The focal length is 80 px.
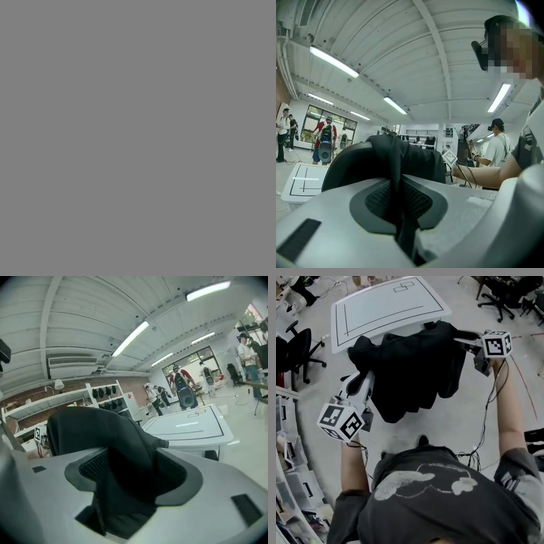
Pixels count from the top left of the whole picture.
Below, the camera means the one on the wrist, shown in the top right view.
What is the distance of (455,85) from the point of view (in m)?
1.836

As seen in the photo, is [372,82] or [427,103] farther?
[427,103]

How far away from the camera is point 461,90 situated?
196.8 centimetres

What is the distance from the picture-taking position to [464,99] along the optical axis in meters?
2.160

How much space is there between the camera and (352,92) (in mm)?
2324

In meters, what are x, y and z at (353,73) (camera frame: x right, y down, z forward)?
(-1.142, -1.308, 1.163)

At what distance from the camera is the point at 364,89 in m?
2.247

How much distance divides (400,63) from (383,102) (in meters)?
1.942

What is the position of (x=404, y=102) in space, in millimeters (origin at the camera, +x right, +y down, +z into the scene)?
(-174, -1250, 2998)

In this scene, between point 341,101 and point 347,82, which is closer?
point 347,82

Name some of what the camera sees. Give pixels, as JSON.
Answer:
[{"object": "black garment", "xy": [386, 157]}]

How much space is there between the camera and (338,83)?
5.828ft

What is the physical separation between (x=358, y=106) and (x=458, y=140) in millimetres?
6641

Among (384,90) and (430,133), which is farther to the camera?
(430,133)

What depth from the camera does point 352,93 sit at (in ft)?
7.962

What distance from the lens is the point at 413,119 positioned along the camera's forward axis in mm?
4510

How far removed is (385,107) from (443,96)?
2.493 m

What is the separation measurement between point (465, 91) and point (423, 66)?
1433 mm
